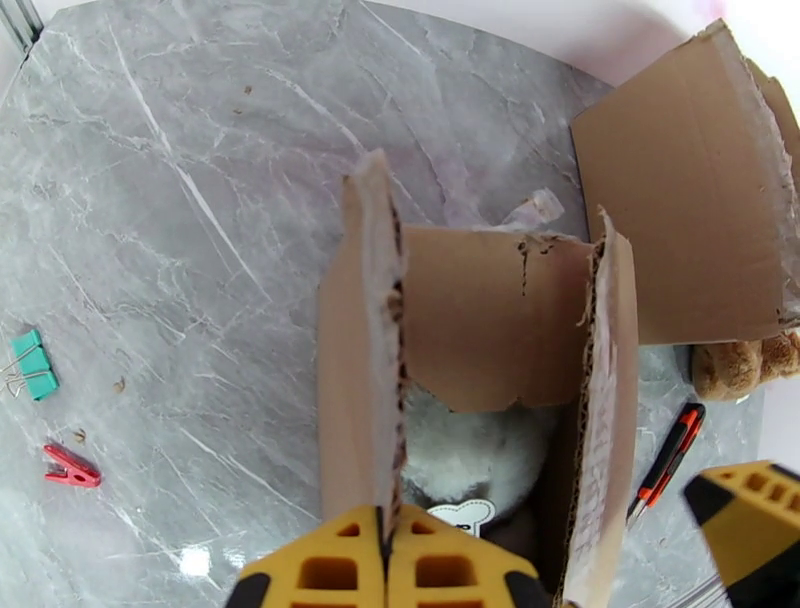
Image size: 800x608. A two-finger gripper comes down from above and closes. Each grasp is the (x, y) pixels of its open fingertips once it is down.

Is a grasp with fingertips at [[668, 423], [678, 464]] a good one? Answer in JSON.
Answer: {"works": true}

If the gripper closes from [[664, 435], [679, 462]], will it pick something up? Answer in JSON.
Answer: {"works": true}

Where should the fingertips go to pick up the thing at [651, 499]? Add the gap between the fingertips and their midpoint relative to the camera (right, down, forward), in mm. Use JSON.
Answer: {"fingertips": [[657, 443], [687, 454]], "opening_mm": 78, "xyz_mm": [328, 157, 381]}

